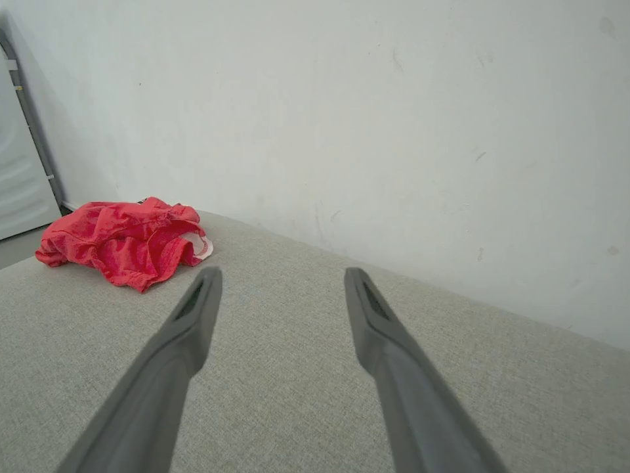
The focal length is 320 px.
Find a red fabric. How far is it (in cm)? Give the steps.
Position in the image: (119, 237)
Endpoints: (111, 282), (132, 203)
Size in pixels = √((132 - 111)² + (282 - 203)²) = 82 px
Real size ≈ 9.9 cm
Depth = focal length × real size / size in pixels = 320 × 9.9 / 82 = 38.6 cm
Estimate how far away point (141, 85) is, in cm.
76.2
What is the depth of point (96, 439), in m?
0.06
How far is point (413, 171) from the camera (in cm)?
43.3
